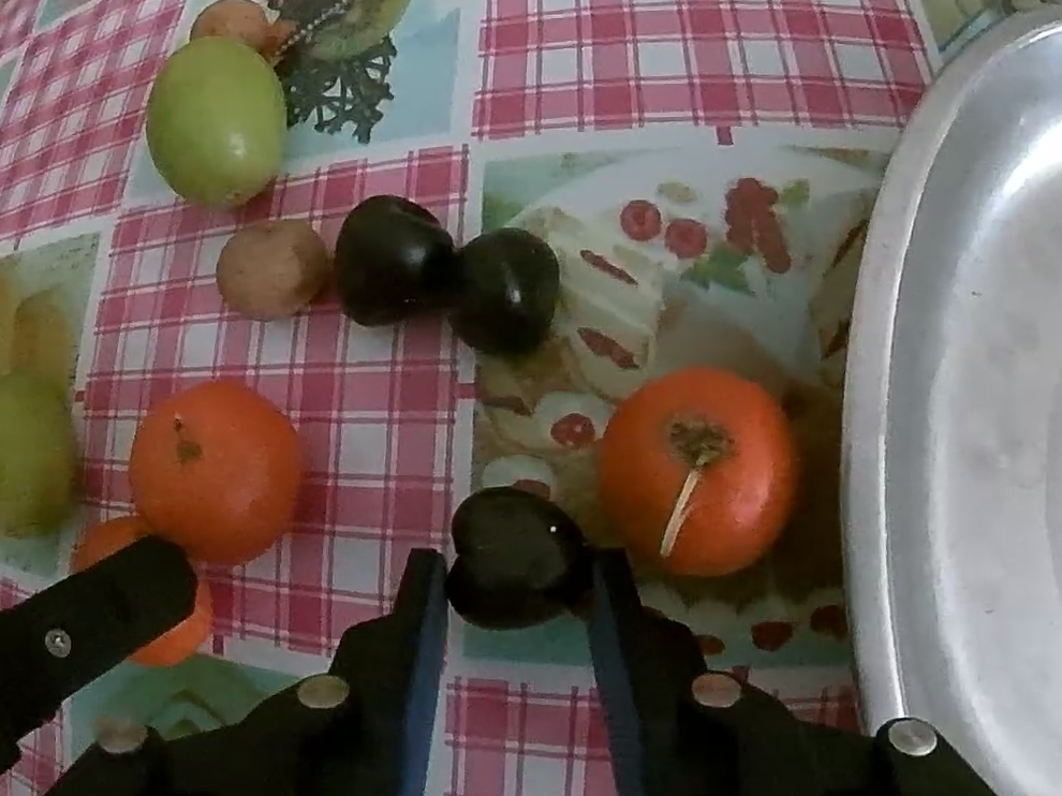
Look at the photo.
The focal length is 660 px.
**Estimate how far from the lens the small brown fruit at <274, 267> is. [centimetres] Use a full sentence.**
Measured from the camera, the small brown fruit at <274, 267> is 13.9 cm away.

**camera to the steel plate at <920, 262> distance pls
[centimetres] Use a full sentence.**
From where the picture was taken, the steel plate at <920, 262> is about 10.2 cm away.

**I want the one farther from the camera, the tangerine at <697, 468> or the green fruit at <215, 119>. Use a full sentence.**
Comparing the green fruit at <215, 119> and the tangerine at <697, 468>, the more distant object is the green fruit.

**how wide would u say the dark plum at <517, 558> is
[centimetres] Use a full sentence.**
The dark plum at <517, 558> is roughly 2.5 cm across.

